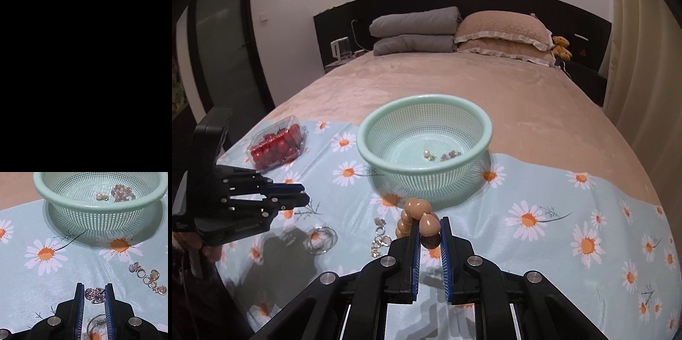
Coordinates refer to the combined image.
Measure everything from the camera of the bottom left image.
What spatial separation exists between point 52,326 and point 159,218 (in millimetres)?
256

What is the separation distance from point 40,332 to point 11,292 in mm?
149

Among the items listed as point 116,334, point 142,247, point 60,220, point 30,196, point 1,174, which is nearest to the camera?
point 116,334

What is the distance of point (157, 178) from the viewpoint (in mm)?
237

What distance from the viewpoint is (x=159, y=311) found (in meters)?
0.184

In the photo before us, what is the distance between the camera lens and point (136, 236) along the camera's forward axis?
249 mm

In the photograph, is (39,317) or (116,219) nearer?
(39,317)

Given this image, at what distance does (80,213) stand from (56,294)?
0.104 m

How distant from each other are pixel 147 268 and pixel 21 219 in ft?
0.712

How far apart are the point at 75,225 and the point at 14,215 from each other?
0.113m

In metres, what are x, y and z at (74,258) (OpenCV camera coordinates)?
(-0.013, 0.003, 0.231)

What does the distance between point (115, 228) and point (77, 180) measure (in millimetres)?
152

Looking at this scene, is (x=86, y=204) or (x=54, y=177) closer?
(x=86, y=204)

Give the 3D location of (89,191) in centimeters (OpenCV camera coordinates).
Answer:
(1.0, -12.4, 31.2)

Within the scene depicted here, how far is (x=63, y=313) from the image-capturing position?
0.092 metres

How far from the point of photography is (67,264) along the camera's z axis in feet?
0.741

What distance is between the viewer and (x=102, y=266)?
0.224 metres

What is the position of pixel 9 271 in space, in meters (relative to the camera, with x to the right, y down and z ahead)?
(-0.102, 0.023, 0.220)

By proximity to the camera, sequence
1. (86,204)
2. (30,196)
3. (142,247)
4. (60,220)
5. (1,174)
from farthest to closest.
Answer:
(1,174) > (30,196) > (60,220) > (142,247) > (86,204)

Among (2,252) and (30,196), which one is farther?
(30,196)

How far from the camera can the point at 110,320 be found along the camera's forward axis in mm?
85

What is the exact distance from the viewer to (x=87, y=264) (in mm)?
226

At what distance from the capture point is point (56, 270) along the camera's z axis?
22.2cm
